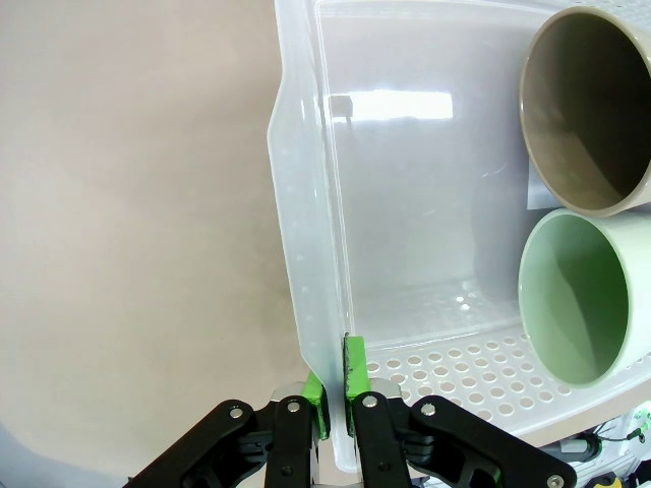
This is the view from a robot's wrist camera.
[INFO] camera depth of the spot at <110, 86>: 16.7 cm
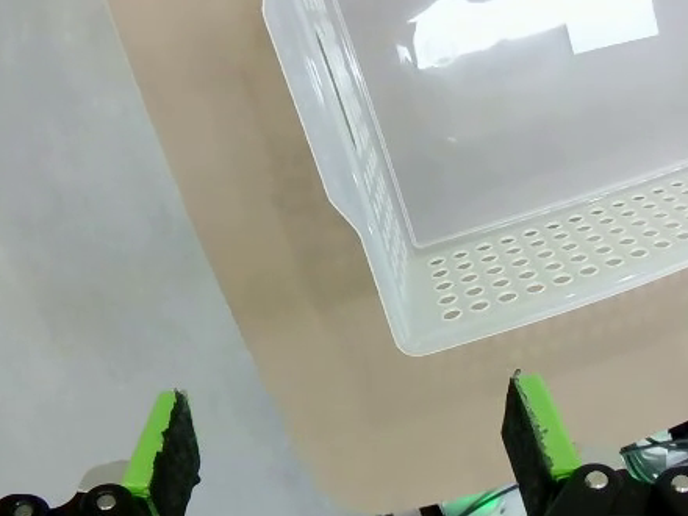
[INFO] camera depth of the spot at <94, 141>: 113.2 cm
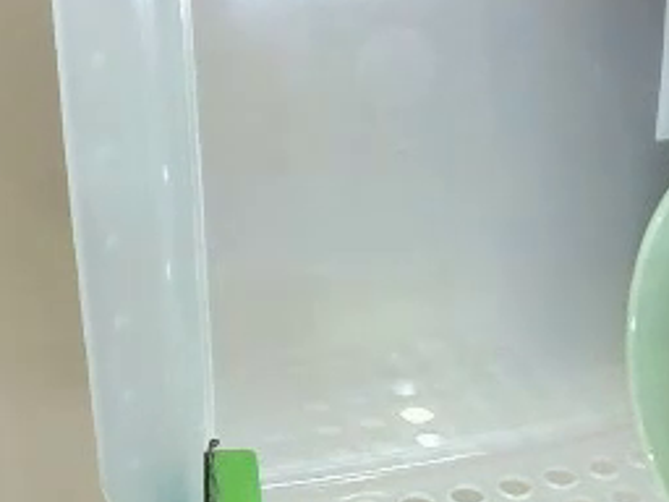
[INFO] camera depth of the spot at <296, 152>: 21.4 cm
